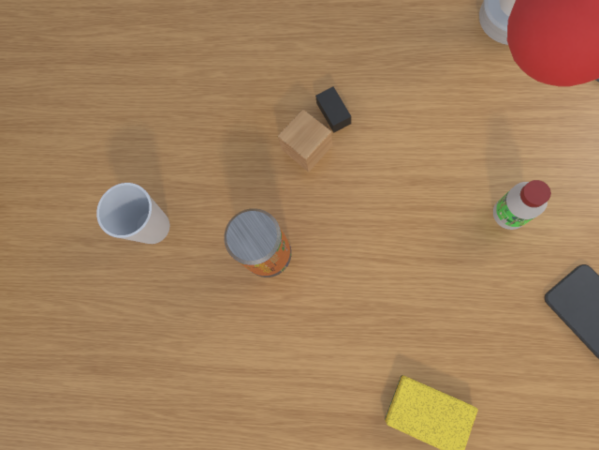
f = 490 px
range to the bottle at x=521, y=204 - 576mm
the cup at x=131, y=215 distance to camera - 675mm
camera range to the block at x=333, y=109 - 684mm
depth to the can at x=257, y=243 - 550mm
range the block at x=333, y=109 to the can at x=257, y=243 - 246mm
